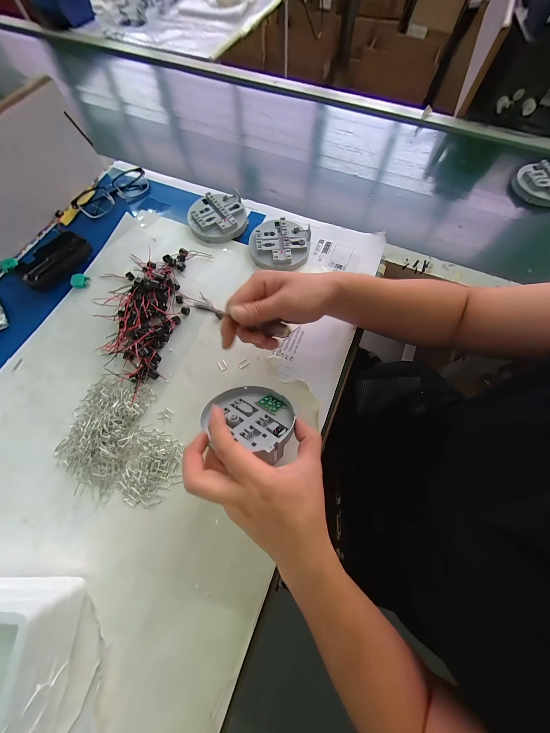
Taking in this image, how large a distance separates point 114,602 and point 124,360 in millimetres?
278

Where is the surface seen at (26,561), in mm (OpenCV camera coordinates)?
(-271, 212, 264)

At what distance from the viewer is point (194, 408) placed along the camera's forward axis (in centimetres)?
32.7

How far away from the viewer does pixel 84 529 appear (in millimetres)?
279

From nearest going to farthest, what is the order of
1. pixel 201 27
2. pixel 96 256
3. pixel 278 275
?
pixel 278 275 < pixel 96 256 < pixel 201 27

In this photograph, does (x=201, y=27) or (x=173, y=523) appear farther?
(x=201, y=27)

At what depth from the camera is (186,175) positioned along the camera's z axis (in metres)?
2.191

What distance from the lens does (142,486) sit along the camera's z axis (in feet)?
0.952

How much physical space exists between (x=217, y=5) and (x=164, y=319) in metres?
1.093

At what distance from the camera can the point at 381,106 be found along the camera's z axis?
0.574 meters

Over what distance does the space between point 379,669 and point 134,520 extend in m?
0.277

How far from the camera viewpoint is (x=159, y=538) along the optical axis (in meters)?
0.277

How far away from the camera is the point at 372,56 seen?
1489 mm

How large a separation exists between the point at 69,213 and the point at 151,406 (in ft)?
1.319

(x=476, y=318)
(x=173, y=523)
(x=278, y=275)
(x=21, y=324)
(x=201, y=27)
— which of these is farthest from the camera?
(x=201, y=27)

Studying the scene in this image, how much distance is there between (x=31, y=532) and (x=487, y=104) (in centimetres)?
118.7

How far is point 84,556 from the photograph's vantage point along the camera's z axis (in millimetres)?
270

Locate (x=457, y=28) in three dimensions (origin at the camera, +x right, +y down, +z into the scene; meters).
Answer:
(1.147, -2.127, 1.527)

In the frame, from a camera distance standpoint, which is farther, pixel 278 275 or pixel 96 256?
pixel 96 256

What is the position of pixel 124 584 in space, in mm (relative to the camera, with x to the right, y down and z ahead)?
(-161, 235, 261)

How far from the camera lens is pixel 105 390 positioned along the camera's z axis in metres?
0.329

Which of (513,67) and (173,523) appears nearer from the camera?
(173,523)

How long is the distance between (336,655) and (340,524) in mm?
212
